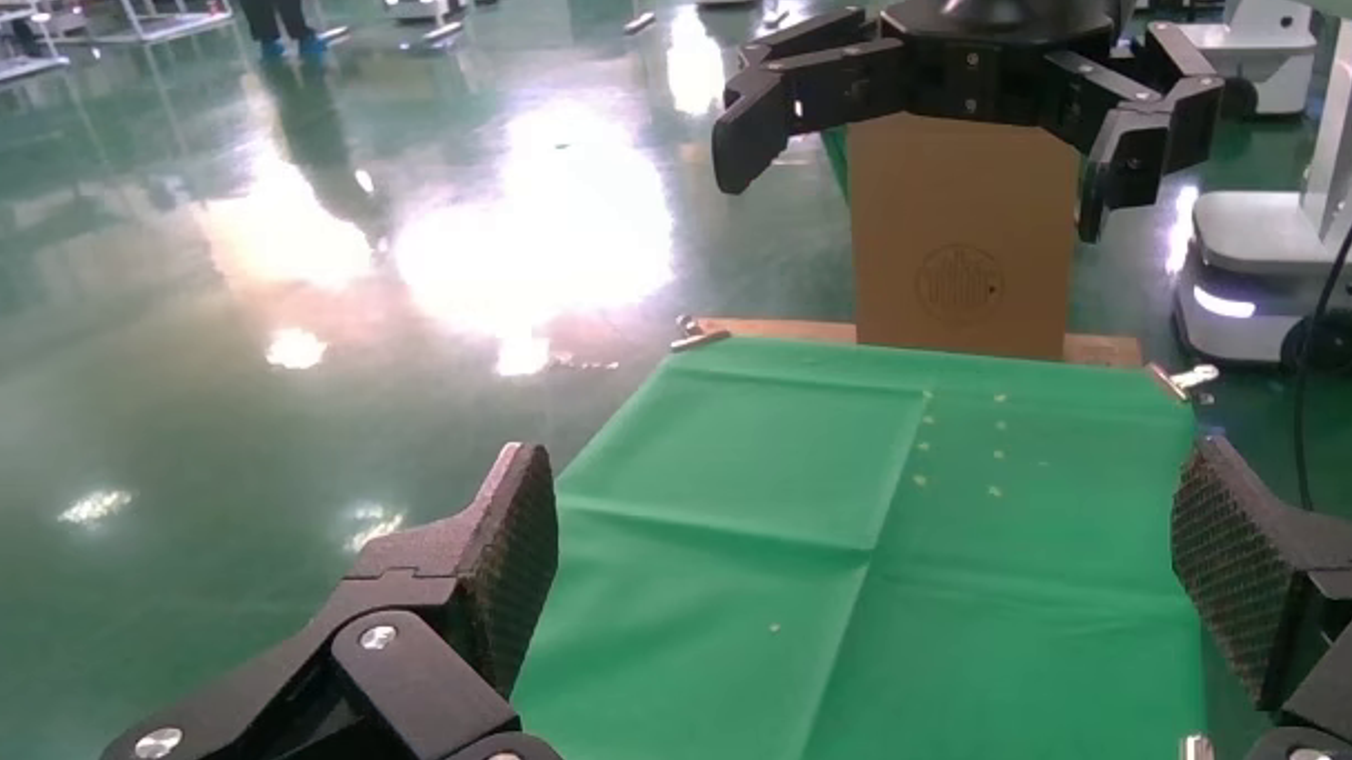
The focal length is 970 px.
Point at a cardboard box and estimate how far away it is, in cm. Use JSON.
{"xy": [966, 187], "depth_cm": 155.3}
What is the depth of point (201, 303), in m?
2.749
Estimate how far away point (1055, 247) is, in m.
1.581
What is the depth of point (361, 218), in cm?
321.1
